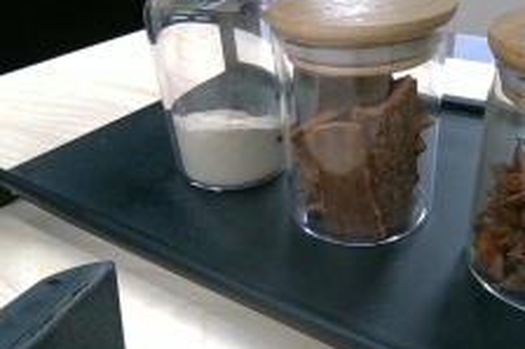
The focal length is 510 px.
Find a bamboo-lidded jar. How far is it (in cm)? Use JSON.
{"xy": [359, 40], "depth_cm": 15.9}
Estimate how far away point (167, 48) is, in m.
0.213
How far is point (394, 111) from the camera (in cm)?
17.8
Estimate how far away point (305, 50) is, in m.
0.170
